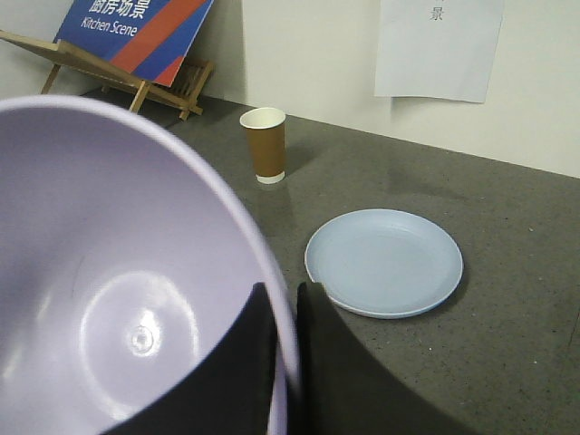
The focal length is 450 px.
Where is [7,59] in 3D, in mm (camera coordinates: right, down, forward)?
(-771, -395, 1229)

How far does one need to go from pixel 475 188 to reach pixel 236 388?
0.823 meters

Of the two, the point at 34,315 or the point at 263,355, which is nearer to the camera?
the point at 263,355

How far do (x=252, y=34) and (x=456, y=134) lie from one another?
1.776ft

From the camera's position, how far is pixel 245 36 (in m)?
1.112

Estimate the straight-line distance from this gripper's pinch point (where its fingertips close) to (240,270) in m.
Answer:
0.038

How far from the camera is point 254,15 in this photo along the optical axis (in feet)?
3.494

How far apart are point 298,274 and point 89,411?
1.710 feet

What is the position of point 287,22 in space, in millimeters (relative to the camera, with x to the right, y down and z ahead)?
(-3, -412, 1017)

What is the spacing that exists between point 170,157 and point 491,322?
1.800ft

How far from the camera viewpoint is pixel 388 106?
38.24 inches

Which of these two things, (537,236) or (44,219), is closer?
(44,219)

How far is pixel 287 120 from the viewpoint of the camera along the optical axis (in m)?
1.126

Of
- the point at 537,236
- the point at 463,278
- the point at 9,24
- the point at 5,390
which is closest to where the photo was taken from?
the point at 5,390

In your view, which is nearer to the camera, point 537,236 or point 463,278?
point 463,278

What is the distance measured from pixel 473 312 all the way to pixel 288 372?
1.819 ft

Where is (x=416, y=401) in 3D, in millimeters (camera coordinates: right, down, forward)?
(19, 30, 67)

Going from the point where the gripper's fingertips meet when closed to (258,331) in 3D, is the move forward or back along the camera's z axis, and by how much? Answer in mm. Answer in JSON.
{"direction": "back", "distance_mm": 32}

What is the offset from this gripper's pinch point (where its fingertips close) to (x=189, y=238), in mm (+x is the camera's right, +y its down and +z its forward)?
(-36, -17, 42)

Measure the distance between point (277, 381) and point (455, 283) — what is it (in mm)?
531

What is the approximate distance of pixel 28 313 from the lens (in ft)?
0.557

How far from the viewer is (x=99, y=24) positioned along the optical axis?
118.9 cm

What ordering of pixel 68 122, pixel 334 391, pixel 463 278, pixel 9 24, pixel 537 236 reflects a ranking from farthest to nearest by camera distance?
pixel 9 24, pixel 537 236, pixel 463 278, pixel 68 122, pixel 334 391

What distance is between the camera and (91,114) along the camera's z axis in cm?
12.3

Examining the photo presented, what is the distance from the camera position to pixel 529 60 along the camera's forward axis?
765 mm

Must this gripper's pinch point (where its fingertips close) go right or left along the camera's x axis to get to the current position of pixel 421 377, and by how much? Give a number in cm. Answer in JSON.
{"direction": "right", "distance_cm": 15.3}

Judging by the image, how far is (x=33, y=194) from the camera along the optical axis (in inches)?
6.20
